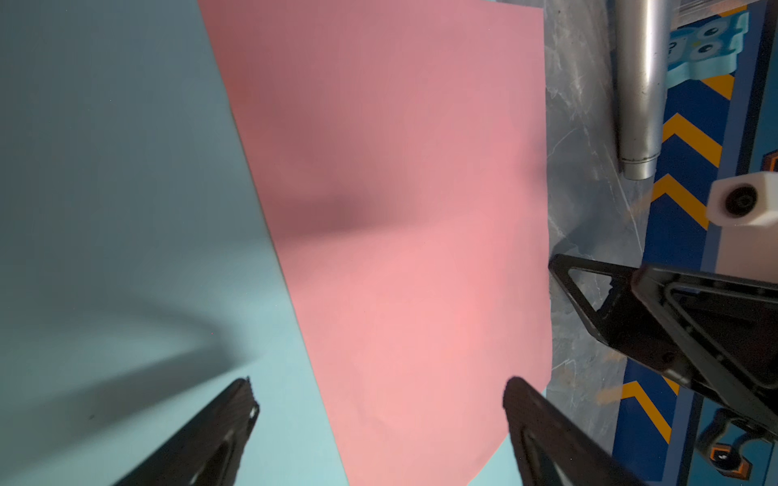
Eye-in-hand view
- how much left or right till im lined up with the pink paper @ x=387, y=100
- 0.3 cm right, approximately.
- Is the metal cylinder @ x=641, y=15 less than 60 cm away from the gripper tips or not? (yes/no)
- Yes
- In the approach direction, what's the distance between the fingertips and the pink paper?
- About 7.8 cm.
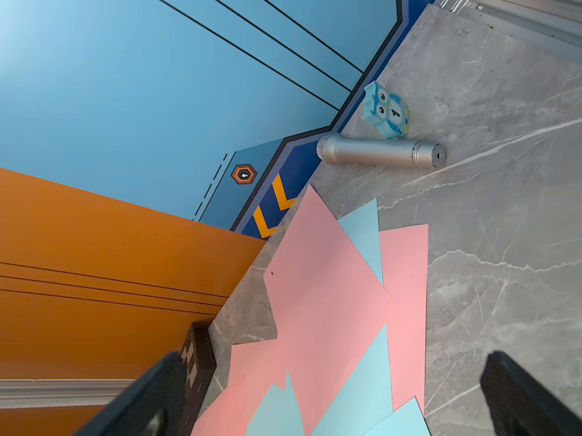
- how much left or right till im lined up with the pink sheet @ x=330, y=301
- 0.9 cm left, approximately.
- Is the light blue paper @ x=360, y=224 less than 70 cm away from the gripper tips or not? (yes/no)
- Yes
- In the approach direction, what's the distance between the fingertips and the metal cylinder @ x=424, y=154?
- About 26.4 cm.
